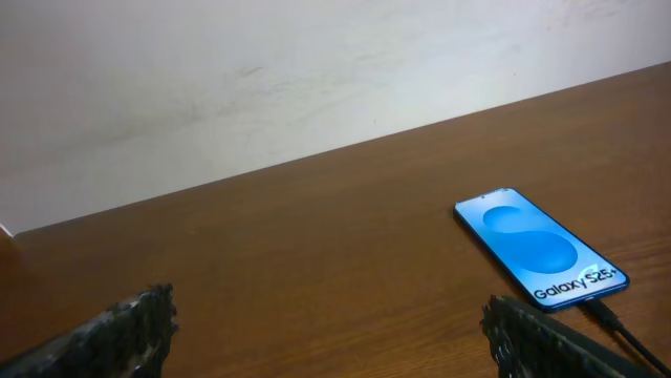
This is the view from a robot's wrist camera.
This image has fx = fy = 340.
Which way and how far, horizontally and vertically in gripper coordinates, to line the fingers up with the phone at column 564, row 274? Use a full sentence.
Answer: To center the phone at column 564, row 274 on the tool axis, the gripper moves 191 mm to the right and 115 mm down.
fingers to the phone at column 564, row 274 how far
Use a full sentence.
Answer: From the end effector fingertips to the phone at column 564, row 274 it is 270 mm.
